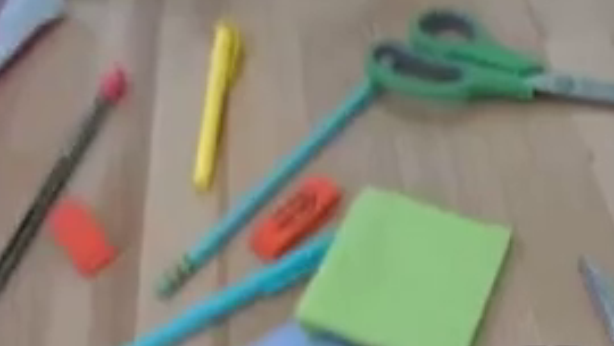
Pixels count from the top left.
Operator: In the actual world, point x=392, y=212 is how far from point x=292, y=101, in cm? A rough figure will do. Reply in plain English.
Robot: The Euclidean distance from point x=392, y=212 to point x=292, y=101 measures 13 centimetres.
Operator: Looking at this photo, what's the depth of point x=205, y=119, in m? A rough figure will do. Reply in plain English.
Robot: The depth of point x=205, y=119 is 0.45 metres.
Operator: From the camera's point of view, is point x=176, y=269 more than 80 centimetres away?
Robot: no
